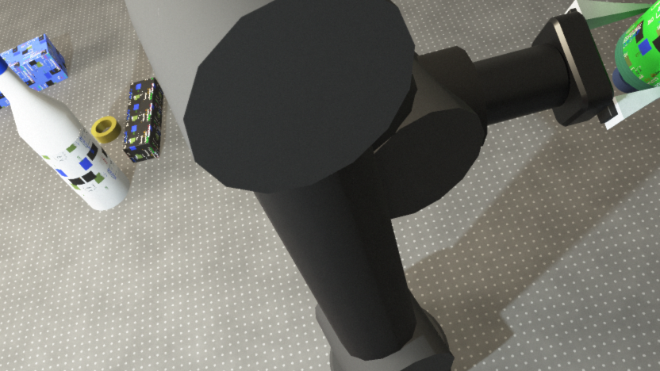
(1) Is the spot at pixel 108,140 farther from the camera than the bottle at 59,138? Return a boolean.
Solution: True
(2) Is the spot at pixel 243,227 farther from the camera than the spot at pixel 167,128? Return a boolean.
Solution: False
(3) Is the box at 143,120 farther from the camera than the spot at pixel 119,54? Return a boolean.
Solution: False
